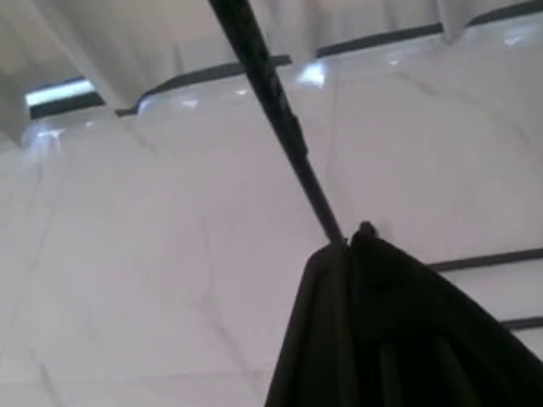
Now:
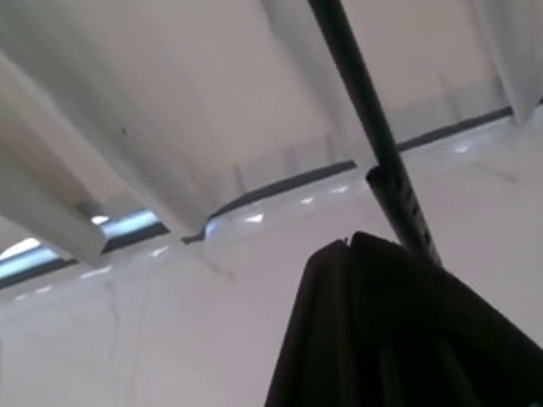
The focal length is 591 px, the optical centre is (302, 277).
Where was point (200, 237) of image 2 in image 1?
[133, 111]
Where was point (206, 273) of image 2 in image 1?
[131, 146]
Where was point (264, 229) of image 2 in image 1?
[197, 112]
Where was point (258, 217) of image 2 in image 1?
[193, 102]
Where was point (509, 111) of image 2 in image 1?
[440, 28]
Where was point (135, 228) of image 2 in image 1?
[70, 94]
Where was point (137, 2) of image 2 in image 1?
out of view
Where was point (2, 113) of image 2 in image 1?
out of view
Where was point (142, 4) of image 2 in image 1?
out of view
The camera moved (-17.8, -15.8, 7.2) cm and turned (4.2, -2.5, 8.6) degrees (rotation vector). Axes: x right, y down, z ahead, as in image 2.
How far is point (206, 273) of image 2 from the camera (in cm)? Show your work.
Match in image 1: (131, 146)
Lens distortion: small
With the camera's turn undone = (131, 146) rotated by (-4.2, 2.5, -8.6) degrees = (146, 216)
Disparity in x = 146 - 206 = -60 px
Pixels from centre = 146 - 302 = -156 px
Depth = (focal length × move right - pixels from centre × move ahead) / disparity = (591 × (-17.8) - (-156) × 7.2) / (-60) = (-10519.8 - (-1123.2)) / (-60) = -9396.6 / (-60) = 156.6 cm
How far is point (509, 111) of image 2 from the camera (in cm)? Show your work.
Match in image 1: (440, 28)
Lens distortion: small
With the camera's turn undone = (440, 28) rotated by (-4.2, 2.5, -8.6) degrees = (428, 56)
Disparity in x = 428 - 509 = -81 px
Pixels from centre = 428 - 302 = 126 px
Depth = (focal length × move right - pixels from centre × move ahead) / disparity = (591 × (-17.8) - 126 × 7.2) / (-81) = (-10519.8 - 907.2) / (-81) = -11427 / (-81) = 141.1 cm
